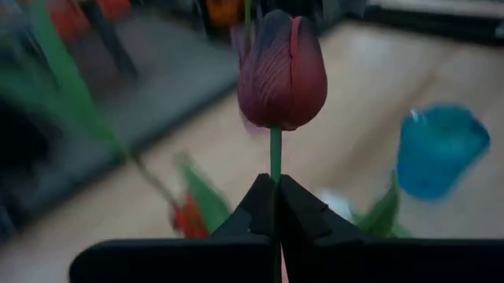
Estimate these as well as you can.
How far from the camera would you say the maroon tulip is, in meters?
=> In camera coordinates, the maroon tulip has a depth of 0.087 metres.
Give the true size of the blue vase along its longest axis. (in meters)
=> The length of the blue vase is about 0.098 metres.
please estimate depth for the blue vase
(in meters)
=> In camera coordinates, the blue vase has a depth of 0.225 metres.
